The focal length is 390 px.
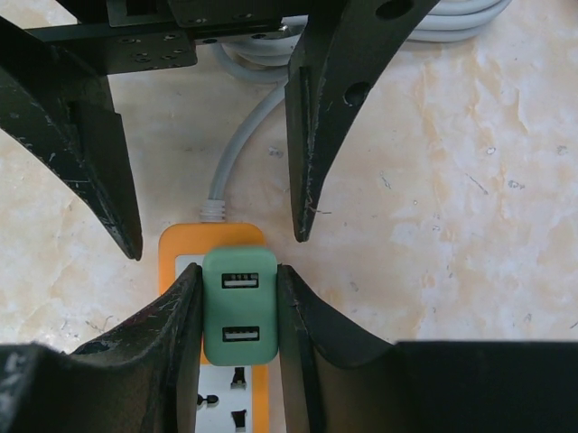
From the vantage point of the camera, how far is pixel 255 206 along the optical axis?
21.1 centimetres

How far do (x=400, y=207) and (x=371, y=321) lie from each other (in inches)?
2.60

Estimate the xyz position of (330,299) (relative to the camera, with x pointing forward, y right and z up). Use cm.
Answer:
(21.7, 2.2, -4.5)

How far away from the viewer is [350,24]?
3.44 inches

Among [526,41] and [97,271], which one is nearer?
[97,271]

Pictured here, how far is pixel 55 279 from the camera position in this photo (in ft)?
0.618

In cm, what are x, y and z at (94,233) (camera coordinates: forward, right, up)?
(19.3, -10.0, -0.9)

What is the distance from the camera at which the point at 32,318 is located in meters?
0.185

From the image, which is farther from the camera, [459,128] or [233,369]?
[459,128]

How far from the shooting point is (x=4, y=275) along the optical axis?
183 millimetres

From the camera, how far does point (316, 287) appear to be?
0.708 feet

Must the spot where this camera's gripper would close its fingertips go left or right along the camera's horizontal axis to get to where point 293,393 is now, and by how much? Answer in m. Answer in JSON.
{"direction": "right", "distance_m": 0.018}

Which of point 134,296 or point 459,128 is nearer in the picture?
point 134,296

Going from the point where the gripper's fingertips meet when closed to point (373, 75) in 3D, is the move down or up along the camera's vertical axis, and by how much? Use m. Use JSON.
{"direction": "up", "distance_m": 0.060}

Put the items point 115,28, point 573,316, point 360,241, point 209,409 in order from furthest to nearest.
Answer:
point 573,316 → point 360,241 → point 209,409 → point 115,28

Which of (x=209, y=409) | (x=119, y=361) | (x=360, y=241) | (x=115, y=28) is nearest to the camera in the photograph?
(x=119, y=361)

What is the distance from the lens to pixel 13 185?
0.611 ft

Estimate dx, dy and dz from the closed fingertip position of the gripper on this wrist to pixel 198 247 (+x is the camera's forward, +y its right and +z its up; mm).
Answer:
(23, -23, 8)

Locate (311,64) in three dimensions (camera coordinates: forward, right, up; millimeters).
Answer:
(113, 6, 44)

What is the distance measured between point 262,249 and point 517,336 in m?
0.186

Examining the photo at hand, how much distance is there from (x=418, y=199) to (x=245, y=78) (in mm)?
119

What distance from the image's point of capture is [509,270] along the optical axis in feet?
0.787

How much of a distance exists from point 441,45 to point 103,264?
228 mm

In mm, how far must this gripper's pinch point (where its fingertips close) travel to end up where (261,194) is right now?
72

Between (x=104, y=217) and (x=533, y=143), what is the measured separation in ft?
0.803

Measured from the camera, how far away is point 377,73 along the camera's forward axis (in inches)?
4.28

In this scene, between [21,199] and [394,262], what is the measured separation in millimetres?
202
